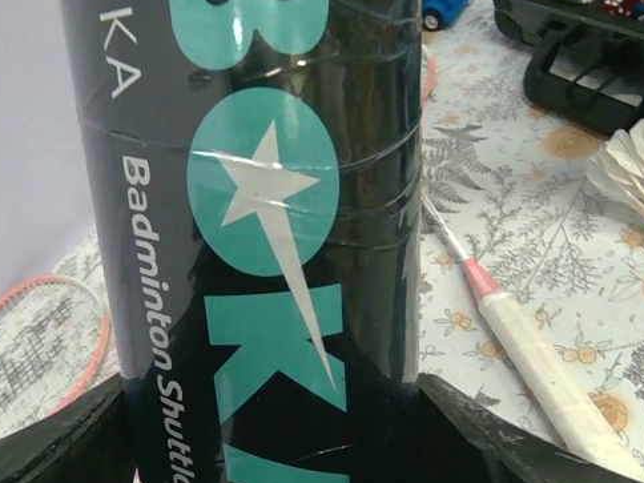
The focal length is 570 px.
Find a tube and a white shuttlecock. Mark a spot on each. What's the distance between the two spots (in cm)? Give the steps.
Tube: pixel (248, 88), depth ≈ 8.5 cm
White shuttlecock: pixel (635, 172), depth ≈ 38.6 cm
Offset in the image plane ≈ 24.8 cm
Depth offset = 38.6 - 8.5 = 30.1 cm
Distance = √(offset in the image plane² + depth offset²) = √(24.8² + 30.1²) = 39.0 cm
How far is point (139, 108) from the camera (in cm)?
8.8
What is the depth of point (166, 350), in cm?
10.2
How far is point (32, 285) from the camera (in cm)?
67.7
